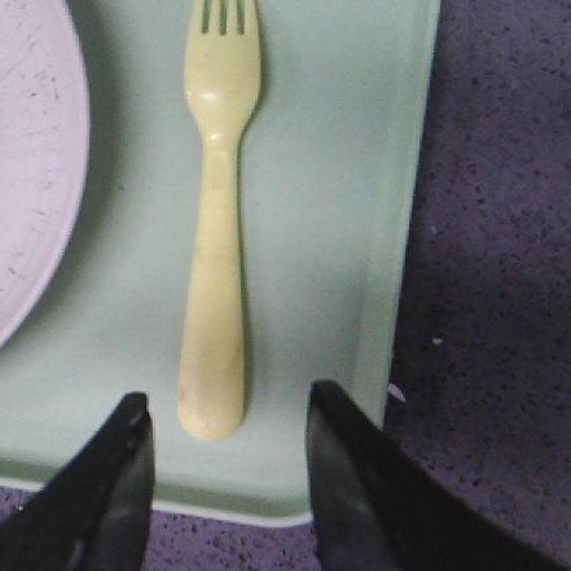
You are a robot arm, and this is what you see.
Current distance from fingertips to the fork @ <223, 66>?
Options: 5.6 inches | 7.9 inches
5.6 inches
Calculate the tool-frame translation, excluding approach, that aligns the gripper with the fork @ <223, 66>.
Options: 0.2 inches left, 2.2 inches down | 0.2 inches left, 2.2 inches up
0.2 inches left, 2.2 inches up
